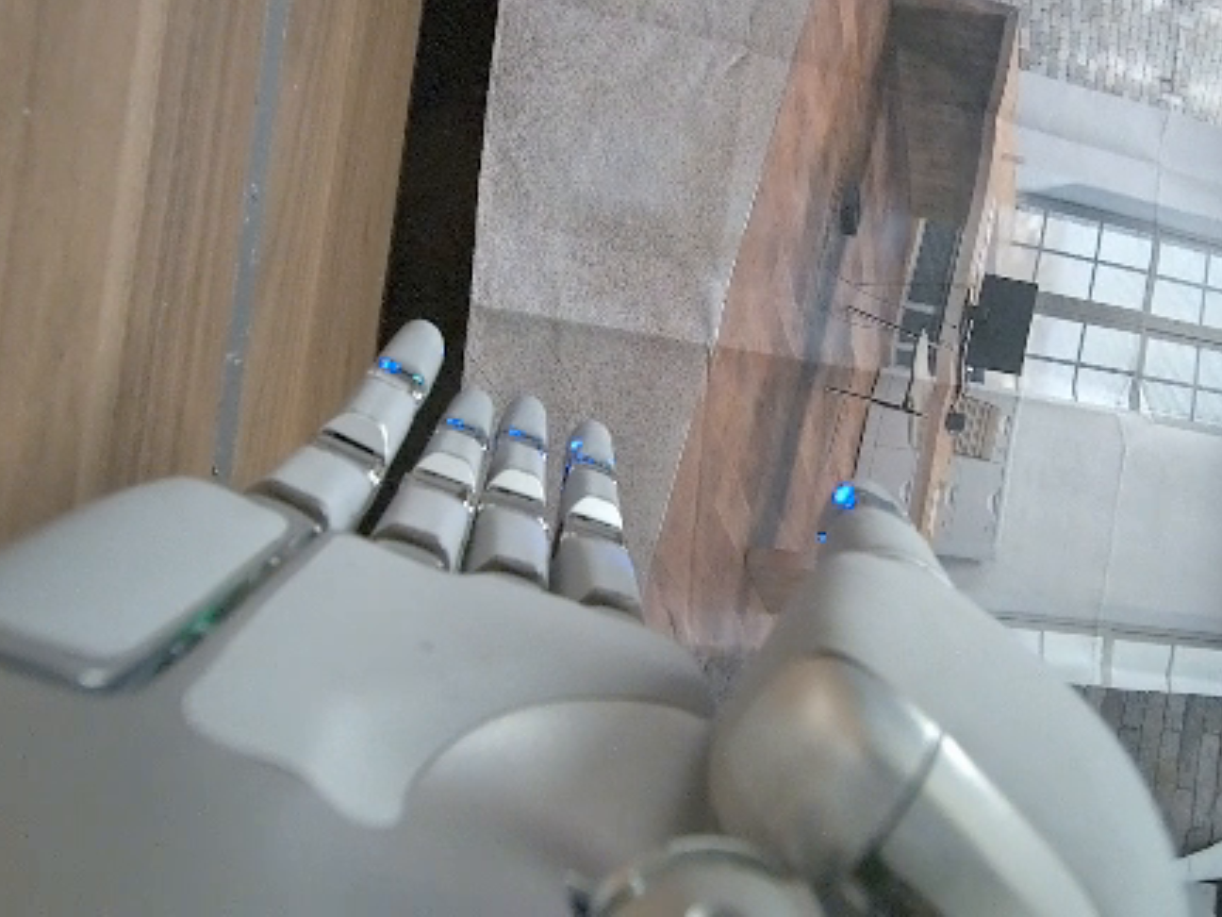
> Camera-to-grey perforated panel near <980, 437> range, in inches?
22 inches
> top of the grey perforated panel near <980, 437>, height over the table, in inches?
21 inches
